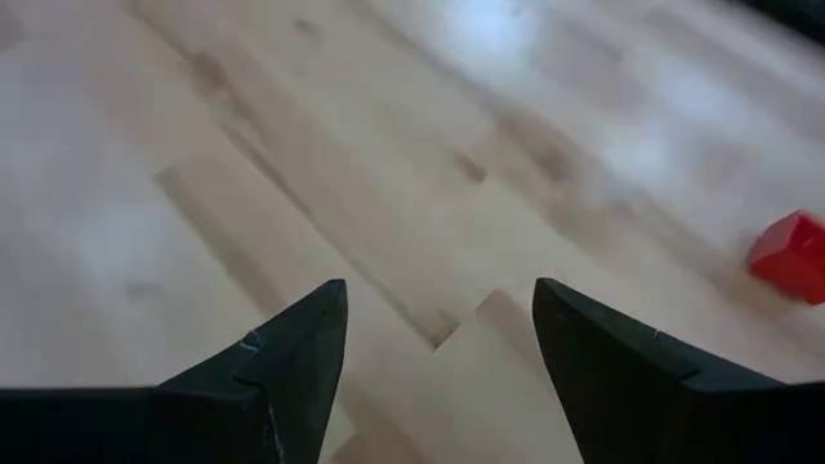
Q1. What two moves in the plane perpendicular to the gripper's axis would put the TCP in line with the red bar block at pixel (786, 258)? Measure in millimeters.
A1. Shift 165mm to the right and 25mm down.

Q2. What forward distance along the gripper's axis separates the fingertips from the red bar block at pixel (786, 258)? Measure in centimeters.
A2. Approx. 8.2cm.

